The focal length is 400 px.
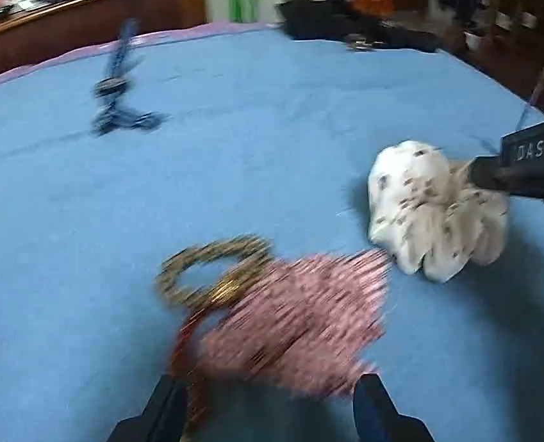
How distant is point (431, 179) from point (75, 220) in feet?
0.76

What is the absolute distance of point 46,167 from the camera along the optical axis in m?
0.30

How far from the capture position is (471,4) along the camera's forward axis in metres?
2.29

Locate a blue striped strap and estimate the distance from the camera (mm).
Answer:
[121,90], 404 mm

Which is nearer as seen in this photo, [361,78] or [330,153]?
[330,153]

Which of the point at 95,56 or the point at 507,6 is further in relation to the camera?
the point at 507,6

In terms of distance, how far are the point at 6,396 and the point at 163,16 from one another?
0.74 metres

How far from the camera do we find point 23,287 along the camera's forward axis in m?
0.20

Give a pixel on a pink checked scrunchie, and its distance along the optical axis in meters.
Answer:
[300, 320], 0.165 meters

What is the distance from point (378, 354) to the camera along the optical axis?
176 mm

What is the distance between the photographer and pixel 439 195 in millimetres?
216

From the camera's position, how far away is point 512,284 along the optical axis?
20.9 centimetres

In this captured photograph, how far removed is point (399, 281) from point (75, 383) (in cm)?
18.0

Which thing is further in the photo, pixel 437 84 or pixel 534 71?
pixel 534 71

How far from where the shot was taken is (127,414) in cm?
15.1

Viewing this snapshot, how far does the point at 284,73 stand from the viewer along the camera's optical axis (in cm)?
44.0

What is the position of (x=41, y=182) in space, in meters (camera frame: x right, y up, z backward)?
(-0.189, 0.038, -0.285)

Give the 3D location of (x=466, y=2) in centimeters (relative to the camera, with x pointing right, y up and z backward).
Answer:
(137.2, 163.5, -228.0)

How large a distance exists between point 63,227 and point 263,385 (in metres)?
0.17

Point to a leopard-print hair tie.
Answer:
(209,270)
